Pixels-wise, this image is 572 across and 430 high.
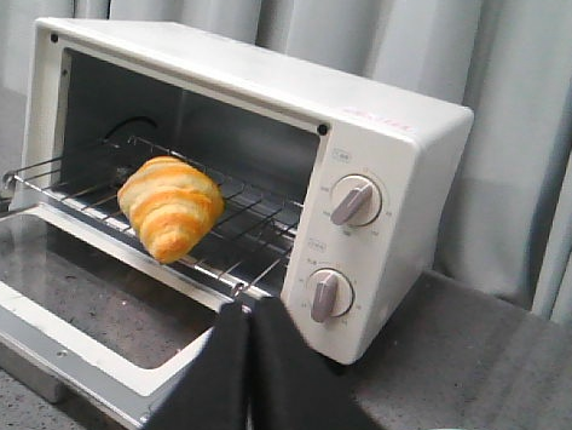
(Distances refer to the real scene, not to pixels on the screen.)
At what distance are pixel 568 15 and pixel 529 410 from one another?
334 millimetres

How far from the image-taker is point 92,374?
35.7 centimetres

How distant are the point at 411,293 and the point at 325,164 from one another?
10.06 inches

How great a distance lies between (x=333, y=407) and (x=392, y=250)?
304 mm

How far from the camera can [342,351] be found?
0.403 m

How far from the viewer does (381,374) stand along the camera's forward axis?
1.487ft

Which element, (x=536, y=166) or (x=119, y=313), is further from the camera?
(x=536, y=166)

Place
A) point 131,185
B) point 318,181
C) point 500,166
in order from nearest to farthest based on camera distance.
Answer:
1. point 318,181
2. point 131,185
3. point 500,166

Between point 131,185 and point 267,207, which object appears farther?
point 267,207

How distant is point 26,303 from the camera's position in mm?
409

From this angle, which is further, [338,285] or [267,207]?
[267,207]

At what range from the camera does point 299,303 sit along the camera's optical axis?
0.407m

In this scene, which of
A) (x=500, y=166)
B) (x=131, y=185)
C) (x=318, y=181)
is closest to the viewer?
(x=318, y=181)

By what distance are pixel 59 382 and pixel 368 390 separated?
20.9 centimetres

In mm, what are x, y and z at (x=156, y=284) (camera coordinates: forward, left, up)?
(476, 104, -55)

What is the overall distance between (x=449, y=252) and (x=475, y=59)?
19.9cm

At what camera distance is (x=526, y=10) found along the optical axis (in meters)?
0.552

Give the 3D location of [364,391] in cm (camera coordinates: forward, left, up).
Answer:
(43.0, -5.5, -12.4)

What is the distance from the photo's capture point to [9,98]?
3.018ft

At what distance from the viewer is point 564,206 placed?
0.553m

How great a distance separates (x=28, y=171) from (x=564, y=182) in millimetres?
498

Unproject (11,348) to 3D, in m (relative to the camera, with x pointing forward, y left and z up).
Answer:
(0.365, 0.170, -0.082)

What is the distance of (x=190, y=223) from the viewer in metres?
0.446
